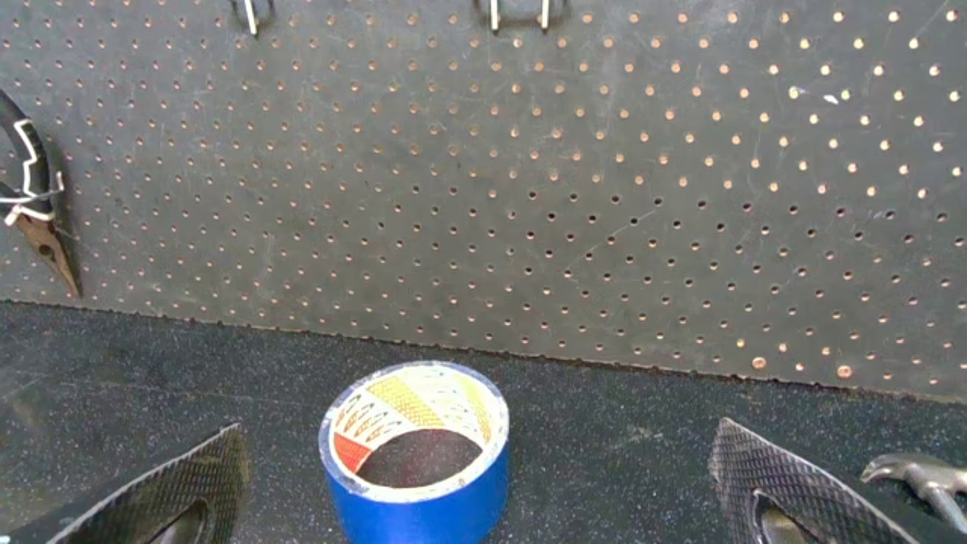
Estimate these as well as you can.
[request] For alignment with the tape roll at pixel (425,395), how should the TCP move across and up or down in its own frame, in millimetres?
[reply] The in-plane displacement from the gripper axis to the tape roll at pixel (425,395) amounts to 34 millimetres to the left and 119 millimetres down.
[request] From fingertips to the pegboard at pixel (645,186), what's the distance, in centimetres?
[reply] Straight-line range from the fingertips to the pegboard at pixel (645,186): 23.6 centimetres.
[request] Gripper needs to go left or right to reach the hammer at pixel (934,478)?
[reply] Horizontally, the hammer at pixel (934,478) is offset from the gripper to the right.
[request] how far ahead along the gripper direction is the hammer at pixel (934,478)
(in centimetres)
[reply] Looking down the gripper's axis, the fingertips are behind the hammer at pixel (934,478) by 9.9 centimetres.
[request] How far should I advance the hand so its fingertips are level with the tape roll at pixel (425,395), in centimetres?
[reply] The forward offset of the tape roll at pixel (425,395) from the gripper's fingertips along the gripper's axis is 14.3 centimetres.
